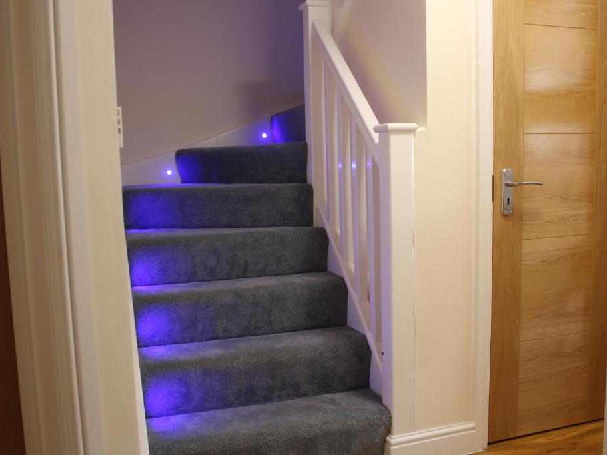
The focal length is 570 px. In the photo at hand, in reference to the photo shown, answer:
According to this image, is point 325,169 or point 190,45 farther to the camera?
point 190,45

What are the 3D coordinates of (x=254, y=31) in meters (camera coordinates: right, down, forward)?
(-0.32, -1.26, 3.67)

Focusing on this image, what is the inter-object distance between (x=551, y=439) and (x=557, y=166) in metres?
1.08

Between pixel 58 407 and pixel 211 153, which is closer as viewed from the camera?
pixel 58 407

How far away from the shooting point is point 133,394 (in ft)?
3.16

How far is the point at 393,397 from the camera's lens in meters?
2.04

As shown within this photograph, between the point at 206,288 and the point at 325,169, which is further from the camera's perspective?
the point at 325,169

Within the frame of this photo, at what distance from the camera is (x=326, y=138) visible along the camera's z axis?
264 centimetres

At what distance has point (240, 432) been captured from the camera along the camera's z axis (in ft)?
6.10

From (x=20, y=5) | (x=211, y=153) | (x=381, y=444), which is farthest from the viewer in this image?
(x=211, y=153)

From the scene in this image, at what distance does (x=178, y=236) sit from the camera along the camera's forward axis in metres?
2.40

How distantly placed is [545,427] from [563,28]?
159 cm

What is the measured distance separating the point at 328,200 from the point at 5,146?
1.91 m

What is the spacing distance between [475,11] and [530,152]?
1.88 ft

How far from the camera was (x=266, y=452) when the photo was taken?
1.86 m

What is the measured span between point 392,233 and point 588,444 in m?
1.16

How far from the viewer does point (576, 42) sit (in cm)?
226

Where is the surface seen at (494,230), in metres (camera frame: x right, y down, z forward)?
(0.72, 0.01, 2.16)

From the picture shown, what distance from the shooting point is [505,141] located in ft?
7.06

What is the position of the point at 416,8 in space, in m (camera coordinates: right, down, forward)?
(0.40, -0.78, 2.04)

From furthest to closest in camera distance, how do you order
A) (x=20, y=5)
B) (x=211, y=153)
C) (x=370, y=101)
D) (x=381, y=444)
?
(x=211, y=153), (x=370, y=101), (x=381, y=444), (x=20, y=5)

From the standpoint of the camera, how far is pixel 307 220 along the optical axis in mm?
2764

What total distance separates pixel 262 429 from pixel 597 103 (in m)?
1.82
